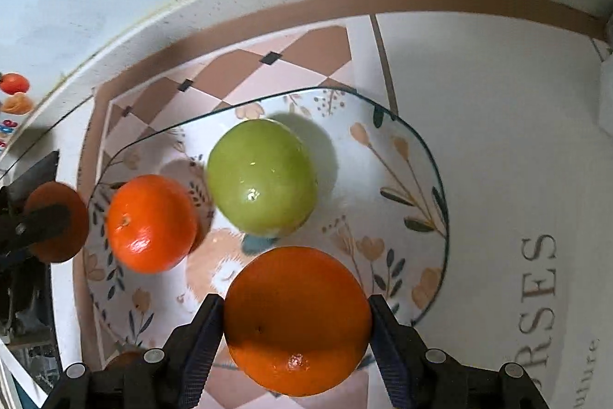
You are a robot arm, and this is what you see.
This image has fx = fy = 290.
Is the green fruit @ (261, 176) less than 0.07 m wide?
Yes.
To get to the mandarin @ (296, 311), does the green fruit @ (261, 176) need to travel up or down in the frame?
down
